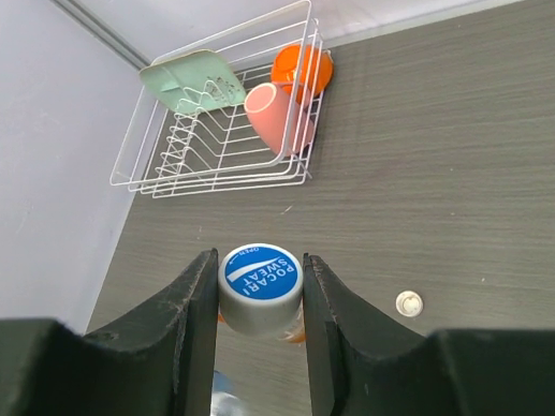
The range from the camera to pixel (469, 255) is 501 millimeters.
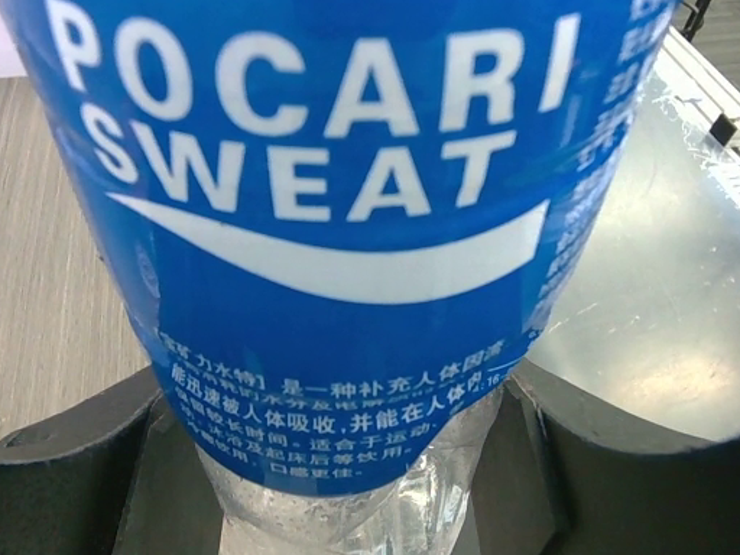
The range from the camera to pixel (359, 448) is 78 millimeters.
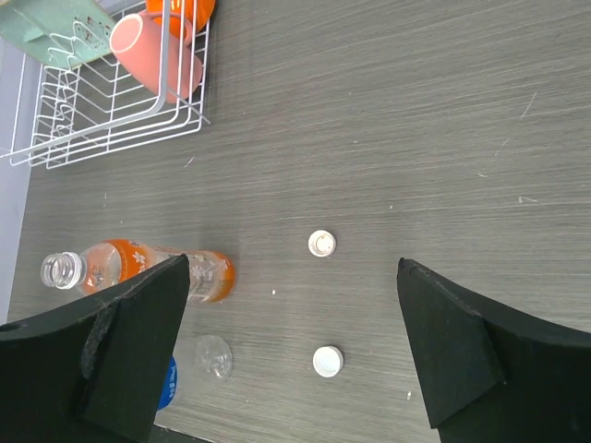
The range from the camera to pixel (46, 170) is 703 millimeters.
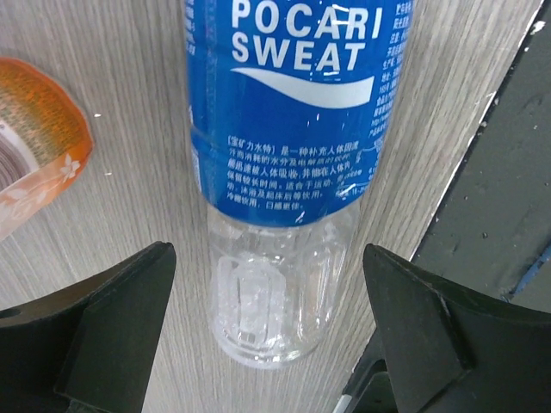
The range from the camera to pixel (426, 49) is 125 millimeters.
